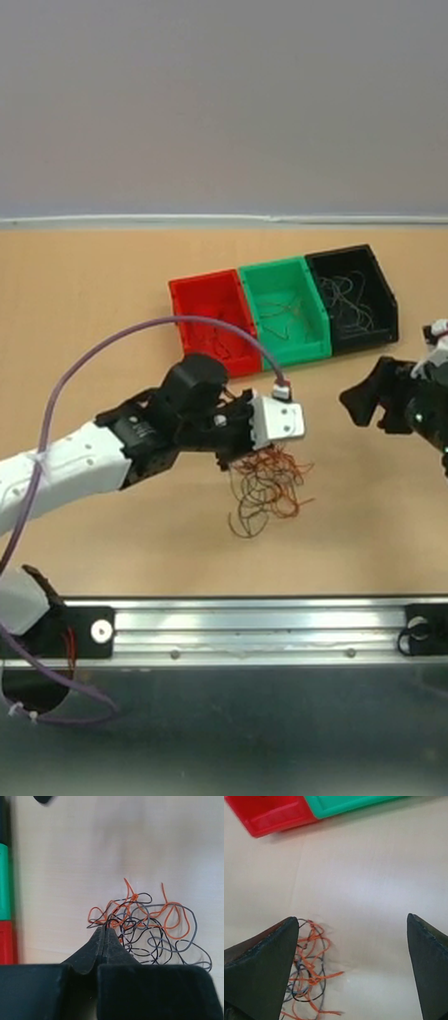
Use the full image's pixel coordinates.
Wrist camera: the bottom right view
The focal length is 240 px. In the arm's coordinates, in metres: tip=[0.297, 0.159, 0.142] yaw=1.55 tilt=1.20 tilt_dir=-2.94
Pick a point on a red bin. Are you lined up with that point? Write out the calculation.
Red bin: pixel (270, 820)
Where the gripper would land if it went straight down: (413, 933)
Error right in the image ≈ -0.170 m
Error up in the image ≈ 0.155 m
Image right, in the arm's axes = (cos(yaw), sin(yaw)) = (cos(1.55), sin(1.55)) = (0.021, 1.000)
Image up, in the arm's axes = (-sin(yaw), cos(yaw)) = (-1.000, 0.021)
Move = error right · image right + error up · image up = -0.170 · (0.021, 1.000) + 0.155 · (-1.000, 0.021) = (-0.159, -0.167) m
New position = tip + move = (0.297, 0.159) + (-0.159, -0.167) = (0.138, -0.008) m
Length of the move = √((-0.159)² + (-0.167)²) = 0.231 m
Lined up (within 0.02 m)? 0.231 ≥ 0.02, so no
